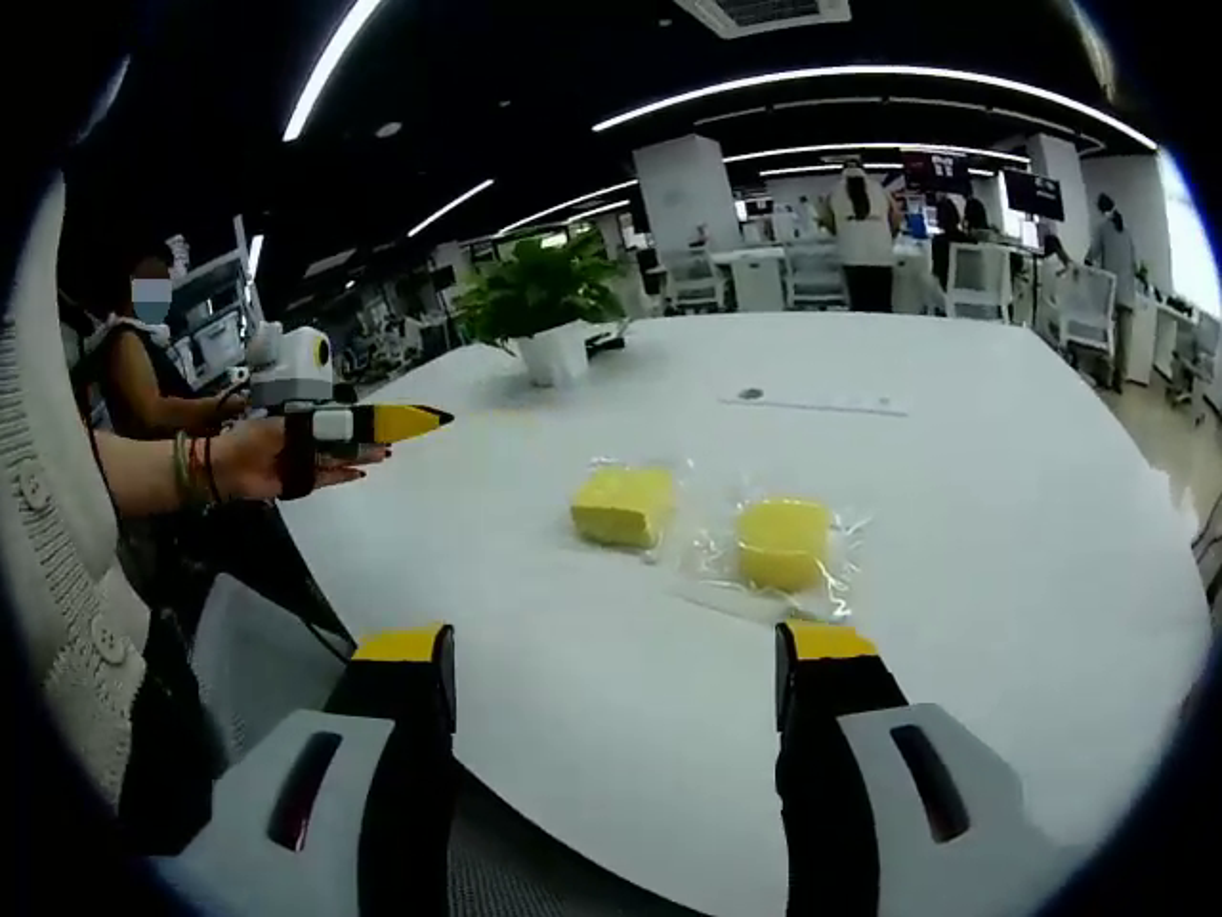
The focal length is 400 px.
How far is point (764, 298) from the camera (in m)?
2.888
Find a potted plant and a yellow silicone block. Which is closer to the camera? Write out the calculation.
Potted plant: at (531, 300), depth ≈ 73.4 cm
Yellow silicone block: at (625, 505), depth ≈ 37.6 cm
Depths: 37.6 < 73.4
Closer to the camera: yellow silicone block
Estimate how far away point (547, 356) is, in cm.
84.6
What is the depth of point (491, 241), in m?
5.425
